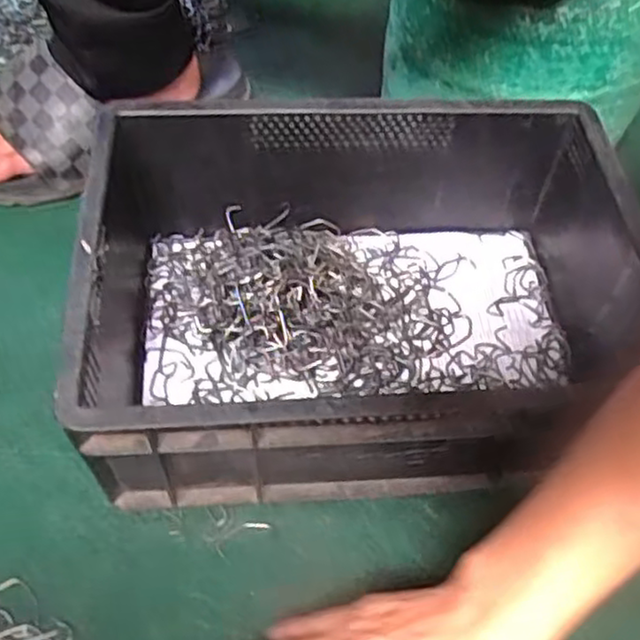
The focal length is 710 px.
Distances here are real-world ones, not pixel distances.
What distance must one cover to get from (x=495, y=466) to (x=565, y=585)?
161mm

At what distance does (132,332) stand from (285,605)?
0.221m

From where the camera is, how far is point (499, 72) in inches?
21.62

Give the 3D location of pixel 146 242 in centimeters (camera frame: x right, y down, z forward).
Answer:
(-13.4, -5.8, 56.0)

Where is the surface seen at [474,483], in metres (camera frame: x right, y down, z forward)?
(0.098, 0.104, 0.436)

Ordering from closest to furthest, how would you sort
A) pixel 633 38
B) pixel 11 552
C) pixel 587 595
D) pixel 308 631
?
pixel 587 595
pixel 308 631
pixel 11 552
pixel 633 38

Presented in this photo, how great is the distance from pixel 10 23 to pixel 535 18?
0.504 m

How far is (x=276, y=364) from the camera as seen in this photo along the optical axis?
1.602 feet

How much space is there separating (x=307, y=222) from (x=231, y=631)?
309 millimetres

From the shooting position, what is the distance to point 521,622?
0.913ft

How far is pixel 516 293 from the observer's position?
21.44 inches

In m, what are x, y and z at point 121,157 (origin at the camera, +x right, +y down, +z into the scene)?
(-0.131, -0.106, 0.487)

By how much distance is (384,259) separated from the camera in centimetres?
55.5

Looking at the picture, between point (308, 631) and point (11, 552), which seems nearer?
point (308, 631)

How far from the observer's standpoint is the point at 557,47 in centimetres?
52.3

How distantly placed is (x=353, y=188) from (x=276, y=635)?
32.5 centimetres

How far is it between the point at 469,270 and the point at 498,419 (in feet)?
0.692

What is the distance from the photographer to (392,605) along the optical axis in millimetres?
316

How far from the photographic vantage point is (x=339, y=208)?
556mm

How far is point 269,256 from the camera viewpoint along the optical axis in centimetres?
51.1

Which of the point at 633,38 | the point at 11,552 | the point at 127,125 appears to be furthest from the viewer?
the point at 633,38

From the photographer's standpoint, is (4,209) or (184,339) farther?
(4,209)

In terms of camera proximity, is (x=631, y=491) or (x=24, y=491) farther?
(x=24, y=491)
